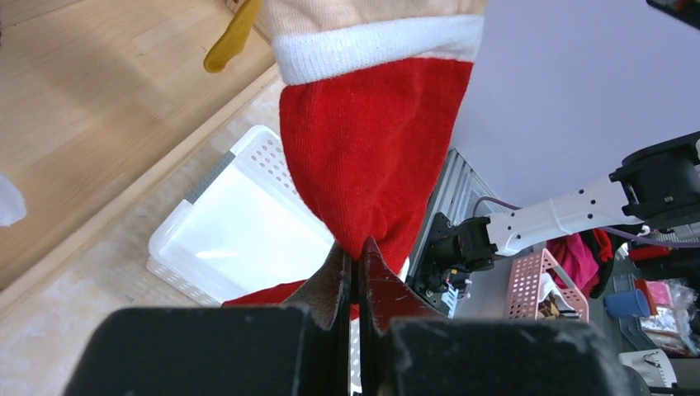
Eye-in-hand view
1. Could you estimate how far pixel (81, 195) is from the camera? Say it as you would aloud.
Thirty-seven centimetres.
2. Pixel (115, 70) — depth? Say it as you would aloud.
Forty-three centimetres.
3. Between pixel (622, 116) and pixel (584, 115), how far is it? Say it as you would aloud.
Seven centimetres.
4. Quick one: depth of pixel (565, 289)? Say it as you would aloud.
Eighty-seven centimetres.
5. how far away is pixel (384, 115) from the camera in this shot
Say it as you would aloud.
Fourteen centimetres.
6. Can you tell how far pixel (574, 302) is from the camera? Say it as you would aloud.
Eighty-six centimetres.
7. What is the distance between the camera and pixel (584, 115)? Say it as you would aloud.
Seventy-three centimetres.
